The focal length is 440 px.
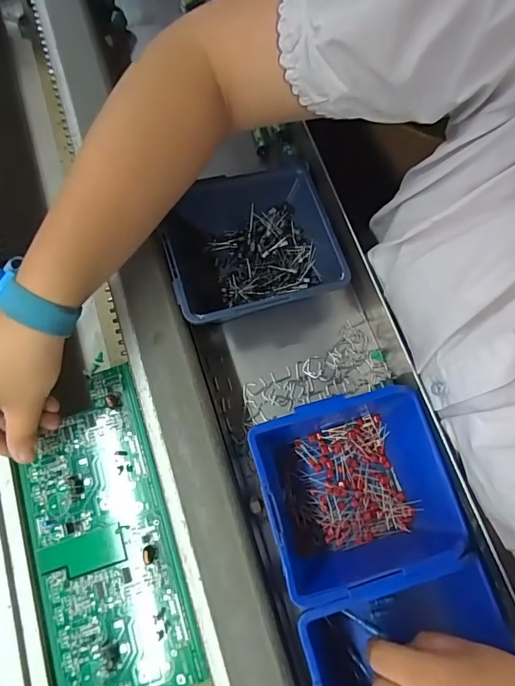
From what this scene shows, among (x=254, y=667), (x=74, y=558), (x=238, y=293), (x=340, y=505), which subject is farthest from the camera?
(x=238, y=293)

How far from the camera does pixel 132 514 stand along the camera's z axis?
308mm

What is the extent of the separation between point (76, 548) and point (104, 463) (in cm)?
5.8

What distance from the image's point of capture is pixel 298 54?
24.9cm

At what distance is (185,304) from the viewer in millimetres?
329

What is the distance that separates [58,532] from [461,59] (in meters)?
0.37

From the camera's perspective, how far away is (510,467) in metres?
0.26

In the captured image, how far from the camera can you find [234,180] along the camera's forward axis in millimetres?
372

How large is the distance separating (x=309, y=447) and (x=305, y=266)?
158 millimetres

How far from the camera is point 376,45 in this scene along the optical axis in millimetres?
221

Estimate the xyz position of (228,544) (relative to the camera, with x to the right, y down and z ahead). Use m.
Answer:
(-0.019, 0.133, 0.288)

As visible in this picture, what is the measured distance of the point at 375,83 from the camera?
0.24m

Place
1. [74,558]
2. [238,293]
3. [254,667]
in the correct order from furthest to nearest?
[238,293] → [74,558] → [254,667]

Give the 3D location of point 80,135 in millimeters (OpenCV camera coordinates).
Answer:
(-157, -184, 387)

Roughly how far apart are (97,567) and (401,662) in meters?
0.20

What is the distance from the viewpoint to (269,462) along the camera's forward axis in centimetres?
35.5

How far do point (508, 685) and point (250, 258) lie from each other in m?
0.34

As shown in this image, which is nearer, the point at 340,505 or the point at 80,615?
the point at 80,615

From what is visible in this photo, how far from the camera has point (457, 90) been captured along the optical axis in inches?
8.72

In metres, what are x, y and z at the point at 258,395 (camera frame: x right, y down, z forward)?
(0.001, 0.045, 0.375)

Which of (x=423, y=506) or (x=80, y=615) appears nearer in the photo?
(x=80, y=615)

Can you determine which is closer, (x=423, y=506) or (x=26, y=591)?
(x=26, y=591)

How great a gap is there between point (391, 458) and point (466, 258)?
0.17 meters
